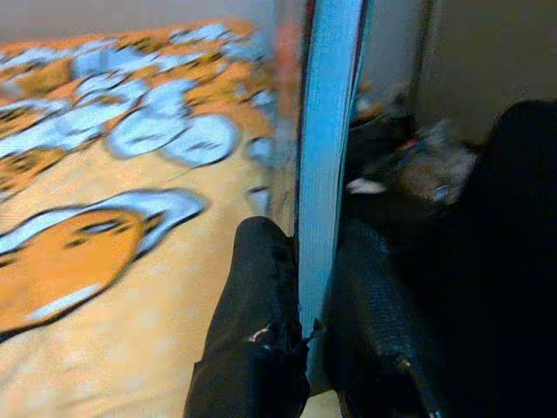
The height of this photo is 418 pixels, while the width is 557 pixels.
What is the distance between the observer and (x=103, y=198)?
1.194 ft

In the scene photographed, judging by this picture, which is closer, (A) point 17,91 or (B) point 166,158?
(B) point 166,158

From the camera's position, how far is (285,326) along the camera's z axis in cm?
6.0

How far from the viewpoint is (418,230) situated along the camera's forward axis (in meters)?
0.83

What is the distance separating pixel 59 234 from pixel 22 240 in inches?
1.39

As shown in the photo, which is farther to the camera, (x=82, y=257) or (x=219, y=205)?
(x=219, y=205)

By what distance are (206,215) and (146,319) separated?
116 mm

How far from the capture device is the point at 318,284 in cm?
7.1

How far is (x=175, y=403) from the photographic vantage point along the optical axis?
0.22 metres

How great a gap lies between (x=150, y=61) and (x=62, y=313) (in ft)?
2.32

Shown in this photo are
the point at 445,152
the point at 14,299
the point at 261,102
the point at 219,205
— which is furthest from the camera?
the point at 445,152

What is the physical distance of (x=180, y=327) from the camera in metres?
0.25

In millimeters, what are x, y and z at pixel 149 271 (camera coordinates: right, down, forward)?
(-105, 52, 286)

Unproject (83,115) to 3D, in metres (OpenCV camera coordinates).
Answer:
(-0.316, -0.148, 0.570)

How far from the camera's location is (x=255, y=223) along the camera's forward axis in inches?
3.27

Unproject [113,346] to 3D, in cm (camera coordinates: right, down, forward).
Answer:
(-11.3, 9.5, 24.1)

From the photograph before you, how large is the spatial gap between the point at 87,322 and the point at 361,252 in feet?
0.82

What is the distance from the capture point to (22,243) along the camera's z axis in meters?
0.32

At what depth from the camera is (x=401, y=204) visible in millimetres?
882

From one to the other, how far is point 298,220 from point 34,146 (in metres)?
0.55

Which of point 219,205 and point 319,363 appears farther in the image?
point 219,205

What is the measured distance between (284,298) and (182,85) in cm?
64.1

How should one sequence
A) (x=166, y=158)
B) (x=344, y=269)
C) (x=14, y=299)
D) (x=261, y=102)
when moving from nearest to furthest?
1. (x=344, y=269)
2. (x=14, y=299)
3. (x=166, y=158)
4. (x=261, y=102)
